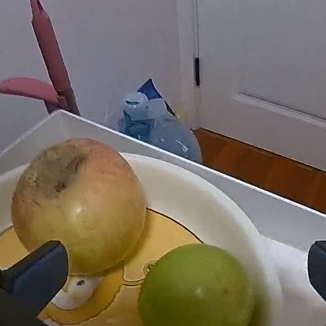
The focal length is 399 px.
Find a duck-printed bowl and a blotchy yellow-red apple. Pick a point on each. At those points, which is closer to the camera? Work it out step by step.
Duck-printed bowl: pixel (222, 197), depth ≈ 22.1 cm
Blotchy yellow-red apple: pixel (79, 206), depth ≈ 18.0 cm
Compare the depths: 18.0 < 22.1
Answer: blotchy yellow-red apple
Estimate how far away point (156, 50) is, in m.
1.210
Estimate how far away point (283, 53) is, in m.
1.131
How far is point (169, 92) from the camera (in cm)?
136.4
